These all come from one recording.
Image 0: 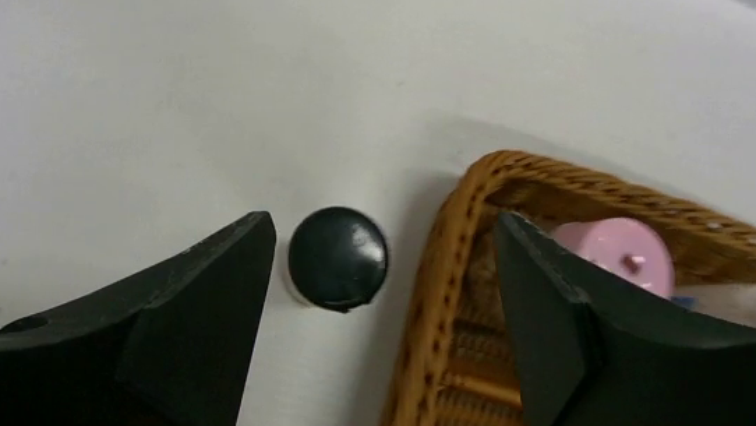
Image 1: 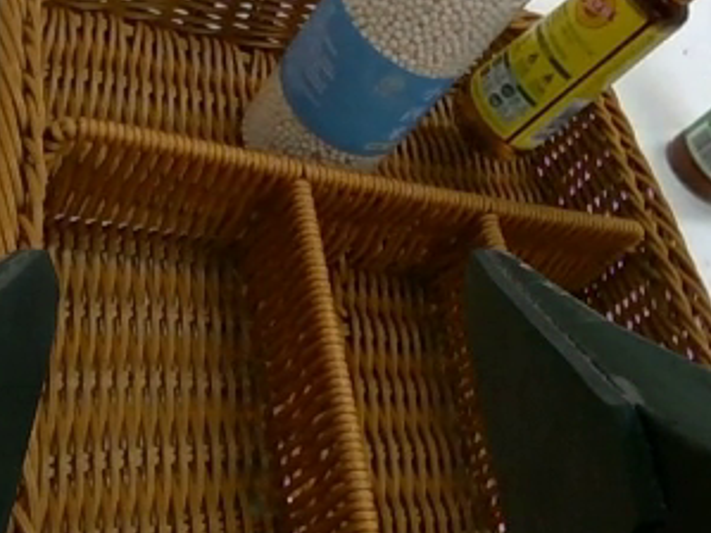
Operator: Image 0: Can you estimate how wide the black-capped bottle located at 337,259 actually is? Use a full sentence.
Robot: The real-world width of the black-capped bottle located at 337,259 is close to 40 millimeters.
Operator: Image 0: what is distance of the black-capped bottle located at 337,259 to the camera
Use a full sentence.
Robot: From the lens, the black-capped bottle located at 337,259 is about 216 millimeters away.
